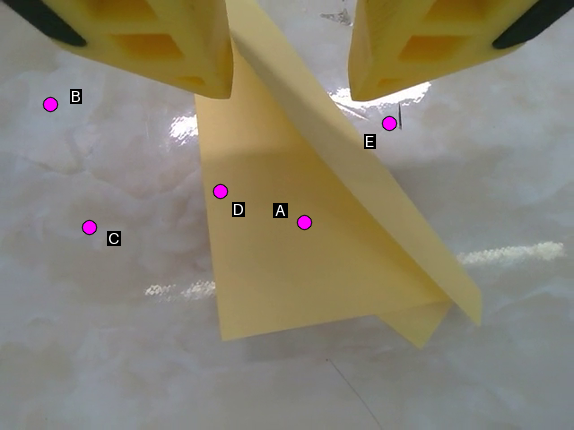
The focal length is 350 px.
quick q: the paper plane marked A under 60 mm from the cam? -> no
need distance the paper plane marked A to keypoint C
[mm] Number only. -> 80
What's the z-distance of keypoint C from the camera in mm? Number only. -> 129
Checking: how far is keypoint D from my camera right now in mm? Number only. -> 125
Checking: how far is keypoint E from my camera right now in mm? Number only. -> 127
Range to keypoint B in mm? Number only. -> 144
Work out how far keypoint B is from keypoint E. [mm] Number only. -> 137
